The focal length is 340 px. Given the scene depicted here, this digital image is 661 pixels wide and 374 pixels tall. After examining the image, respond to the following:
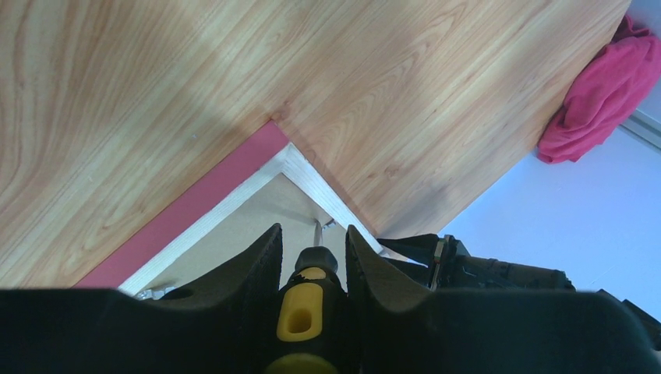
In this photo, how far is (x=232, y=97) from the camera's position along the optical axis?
0.151 meters

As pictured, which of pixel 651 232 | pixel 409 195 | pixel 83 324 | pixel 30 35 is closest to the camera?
pixel 83 324

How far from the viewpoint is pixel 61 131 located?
117 mm

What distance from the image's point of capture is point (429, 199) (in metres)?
0.469

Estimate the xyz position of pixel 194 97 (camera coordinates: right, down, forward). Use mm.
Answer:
(-55, -36, 139)

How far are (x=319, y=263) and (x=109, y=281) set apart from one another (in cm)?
12.9

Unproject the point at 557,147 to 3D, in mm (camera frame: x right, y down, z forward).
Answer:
(420, -68, 606)

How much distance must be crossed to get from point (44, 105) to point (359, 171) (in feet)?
0.685

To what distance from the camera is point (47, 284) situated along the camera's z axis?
0.541 feet

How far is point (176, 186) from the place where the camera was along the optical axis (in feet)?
0.556

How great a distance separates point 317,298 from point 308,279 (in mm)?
10

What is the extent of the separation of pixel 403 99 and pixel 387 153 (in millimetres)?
58

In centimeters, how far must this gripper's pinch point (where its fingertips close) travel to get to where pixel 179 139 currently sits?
7.3

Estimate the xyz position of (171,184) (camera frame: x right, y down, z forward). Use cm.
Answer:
(-7.8, 0.0, 16.7)

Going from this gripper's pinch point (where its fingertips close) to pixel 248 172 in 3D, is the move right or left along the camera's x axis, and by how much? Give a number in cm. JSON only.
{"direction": "left", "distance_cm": 3.4}

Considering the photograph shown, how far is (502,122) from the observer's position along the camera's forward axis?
414mm

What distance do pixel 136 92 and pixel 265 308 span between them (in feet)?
0.304

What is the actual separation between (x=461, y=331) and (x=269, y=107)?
0.153 m

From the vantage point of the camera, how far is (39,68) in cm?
10.1

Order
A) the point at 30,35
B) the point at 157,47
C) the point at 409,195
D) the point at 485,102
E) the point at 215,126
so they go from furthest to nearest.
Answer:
the point at 409,195 > the point at 485,102 > the point at 215,126 > the point at 157,47 > the point at 30,35

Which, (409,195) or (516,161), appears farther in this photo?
(516,161)

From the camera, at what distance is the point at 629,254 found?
1.889ft

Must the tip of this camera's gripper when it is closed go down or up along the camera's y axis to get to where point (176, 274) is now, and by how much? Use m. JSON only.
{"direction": "down", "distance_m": 0.037}

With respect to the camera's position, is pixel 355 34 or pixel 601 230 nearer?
pixel 355 34

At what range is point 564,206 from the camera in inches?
25.06

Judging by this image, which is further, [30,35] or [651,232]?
[651,232]

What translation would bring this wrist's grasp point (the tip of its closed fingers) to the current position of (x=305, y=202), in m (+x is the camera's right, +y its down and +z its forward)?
(-0.011, -0.007, 0.106)
